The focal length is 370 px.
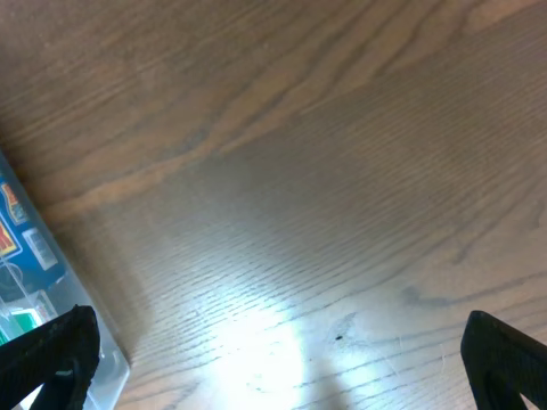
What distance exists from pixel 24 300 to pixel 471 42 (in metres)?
0.405

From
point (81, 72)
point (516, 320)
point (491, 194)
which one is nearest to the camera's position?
point (81, 72)

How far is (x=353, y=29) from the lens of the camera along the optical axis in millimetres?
290

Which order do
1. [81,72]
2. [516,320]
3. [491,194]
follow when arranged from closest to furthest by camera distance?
[81,72]
[491,194]
[516,320]

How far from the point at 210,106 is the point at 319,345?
0.776 feet

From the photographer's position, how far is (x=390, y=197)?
31.8 cm

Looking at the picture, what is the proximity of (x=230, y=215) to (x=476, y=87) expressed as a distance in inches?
9.12

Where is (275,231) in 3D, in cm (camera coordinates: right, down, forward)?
(0.2, 2.3, 32.3)

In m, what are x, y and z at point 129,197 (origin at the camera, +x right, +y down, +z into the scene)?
(-0.122, -0.006, 0.314)

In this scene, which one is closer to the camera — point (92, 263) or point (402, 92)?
point (402, 92)

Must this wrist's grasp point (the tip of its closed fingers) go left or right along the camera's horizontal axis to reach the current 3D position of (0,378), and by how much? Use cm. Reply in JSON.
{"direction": "left", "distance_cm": 4.9}

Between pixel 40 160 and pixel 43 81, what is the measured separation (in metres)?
0.063

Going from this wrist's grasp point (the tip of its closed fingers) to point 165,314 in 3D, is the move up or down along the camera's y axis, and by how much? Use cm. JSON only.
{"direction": "down", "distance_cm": 6.5}

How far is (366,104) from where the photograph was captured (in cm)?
30.2

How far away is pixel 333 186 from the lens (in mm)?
315

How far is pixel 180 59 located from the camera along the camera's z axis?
0.292 metres

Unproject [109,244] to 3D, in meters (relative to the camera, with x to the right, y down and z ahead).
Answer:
(-0.142, 0.034, 0.322)

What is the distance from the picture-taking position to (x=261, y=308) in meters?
0.337

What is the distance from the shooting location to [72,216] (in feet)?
1.039

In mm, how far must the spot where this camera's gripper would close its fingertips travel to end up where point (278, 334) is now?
262

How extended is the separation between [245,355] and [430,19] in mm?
331

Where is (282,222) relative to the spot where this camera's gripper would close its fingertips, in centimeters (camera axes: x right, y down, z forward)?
(0.6, -1.9, 22.6)

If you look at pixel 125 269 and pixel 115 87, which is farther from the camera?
pixel 125 269

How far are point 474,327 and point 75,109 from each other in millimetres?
314

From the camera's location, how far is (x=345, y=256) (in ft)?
1.078

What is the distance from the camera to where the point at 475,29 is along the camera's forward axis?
291 mm

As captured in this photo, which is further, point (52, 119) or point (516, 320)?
point (516, 320)
